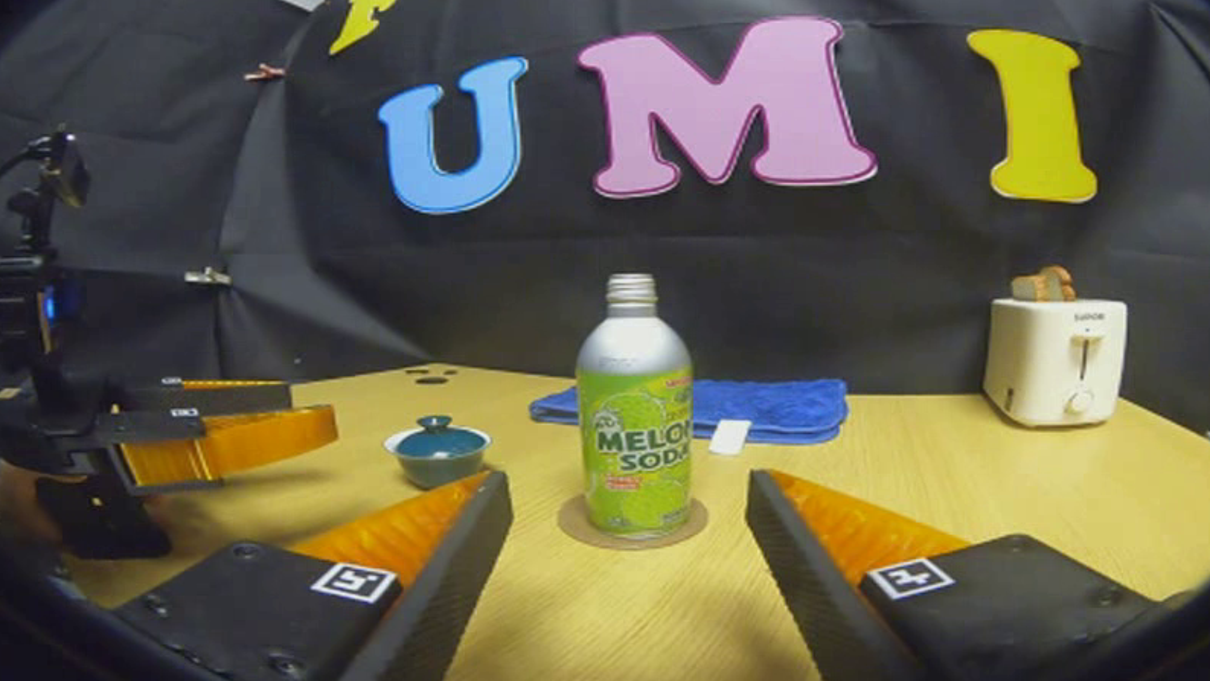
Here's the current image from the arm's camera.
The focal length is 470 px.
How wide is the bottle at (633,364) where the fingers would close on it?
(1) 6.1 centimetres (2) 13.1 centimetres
(1)
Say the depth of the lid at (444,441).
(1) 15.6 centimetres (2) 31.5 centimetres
(2)
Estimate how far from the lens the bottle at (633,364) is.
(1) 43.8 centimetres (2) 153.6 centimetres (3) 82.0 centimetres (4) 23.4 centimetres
(4)
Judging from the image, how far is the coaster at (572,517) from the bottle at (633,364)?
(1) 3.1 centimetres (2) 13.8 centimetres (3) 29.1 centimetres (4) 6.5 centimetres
(2)
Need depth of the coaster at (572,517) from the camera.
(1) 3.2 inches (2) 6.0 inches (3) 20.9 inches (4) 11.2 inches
(4)
